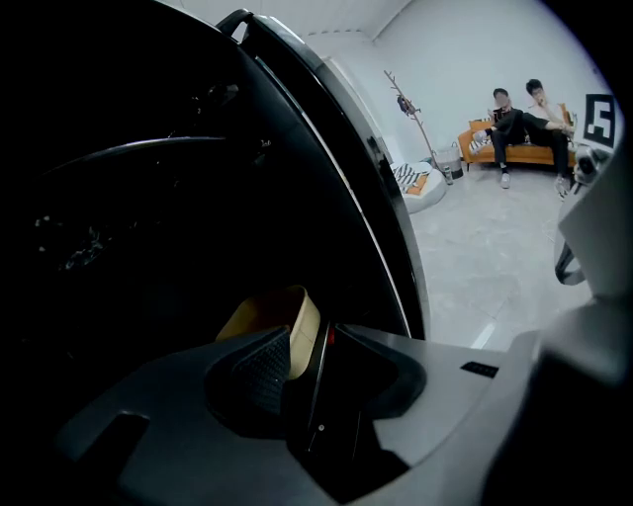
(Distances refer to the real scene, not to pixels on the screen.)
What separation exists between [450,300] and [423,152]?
2216 mm

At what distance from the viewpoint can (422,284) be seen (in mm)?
226

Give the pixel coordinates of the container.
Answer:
(271,322)

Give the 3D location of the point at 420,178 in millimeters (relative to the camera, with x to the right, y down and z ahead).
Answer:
(1248, -893, 1445)

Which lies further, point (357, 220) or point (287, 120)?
point (357, 220)

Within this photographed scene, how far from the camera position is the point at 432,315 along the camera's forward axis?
25.14 inches

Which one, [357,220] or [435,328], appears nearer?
[357,220]

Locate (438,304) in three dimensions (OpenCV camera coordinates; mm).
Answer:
(673, 283, 656)

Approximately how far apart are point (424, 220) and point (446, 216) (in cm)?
21.0

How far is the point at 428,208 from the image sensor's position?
1.352 meters

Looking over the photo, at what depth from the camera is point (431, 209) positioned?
1310 millimetres

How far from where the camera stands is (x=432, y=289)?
0.747m

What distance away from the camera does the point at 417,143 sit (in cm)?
163.1

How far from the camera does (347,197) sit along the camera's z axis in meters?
0.150

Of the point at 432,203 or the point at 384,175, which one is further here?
the point at 432,203

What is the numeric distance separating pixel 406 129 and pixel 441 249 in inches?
76.39

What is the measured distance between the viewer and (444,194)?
133.6 cm

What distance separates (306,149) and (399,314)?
0.274 metres
